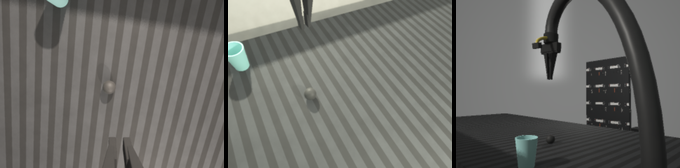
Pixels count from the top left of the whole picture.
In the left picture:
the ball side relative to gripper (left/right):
Left.
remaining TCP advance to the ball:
23.9 cm.
